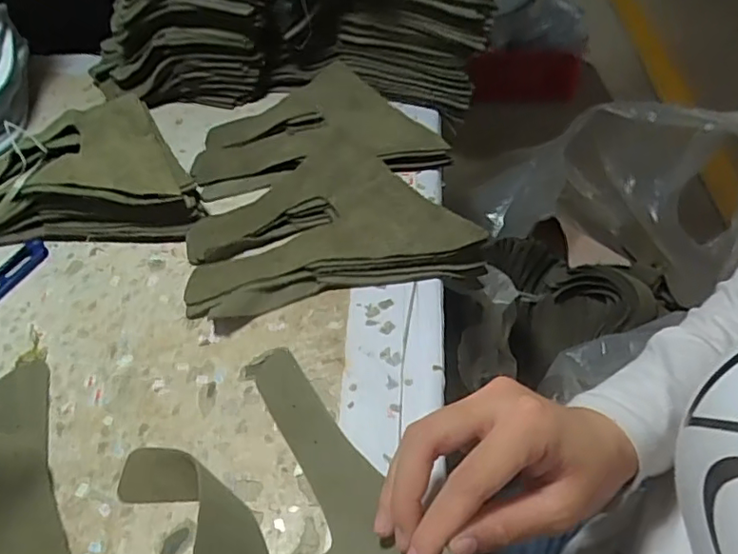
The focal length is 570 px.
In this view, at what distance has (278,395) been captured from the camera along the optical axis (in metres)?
0.346

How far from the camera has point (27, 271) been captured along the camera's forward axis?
0.426 meters

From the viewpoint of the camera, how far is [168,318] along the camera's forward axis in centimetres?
39.6

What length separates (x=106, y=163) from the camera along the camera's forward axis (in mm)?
433

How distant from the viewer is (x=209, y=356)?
371 mm

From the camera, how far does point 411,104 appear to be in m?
0.556

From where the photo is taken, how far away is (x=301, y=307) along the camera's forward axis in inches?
15.59

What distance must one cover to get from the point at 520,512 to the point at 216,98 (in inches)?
19.13

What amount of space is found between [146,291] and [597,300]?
1.682ft

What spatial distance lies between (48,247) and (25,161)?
8.5 cm

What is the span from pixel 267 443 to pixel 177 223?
0.648 ft

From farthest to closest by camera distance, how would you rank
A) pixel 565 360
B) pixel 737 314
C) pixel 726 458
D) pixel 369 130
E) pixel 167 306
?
pixel 565 360
pixel 369 130
pixel 167 306
pixel 737 314
pixel 726 458

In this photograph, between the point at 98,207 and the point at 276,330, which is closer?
the point at 276,330

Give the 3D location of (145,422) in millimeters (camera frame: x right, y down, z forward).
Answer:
(-135, 87, 338)

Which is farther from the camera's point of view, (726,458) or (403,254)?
(403,254)

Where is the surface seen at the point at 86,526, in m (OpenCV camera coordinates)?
(-0.151, 0.133, 0.298)

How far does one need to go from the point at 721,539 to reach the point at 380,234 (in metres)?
0.271

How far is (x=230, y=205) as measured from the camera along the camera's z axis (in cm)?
47.4

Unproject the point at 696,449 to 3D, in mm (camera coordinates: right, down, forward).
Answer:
(118, 62, 213)

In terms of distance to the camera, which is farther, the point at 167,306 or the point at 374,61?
the point at 374,61

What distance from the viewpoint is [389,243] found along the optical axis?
408 millimetres

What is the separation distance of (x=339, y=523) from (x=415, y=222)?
0.220 meters

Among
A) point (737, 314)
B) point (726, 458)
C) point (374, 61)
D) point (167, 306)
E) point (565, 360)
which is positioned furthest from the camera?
point (565, 360)
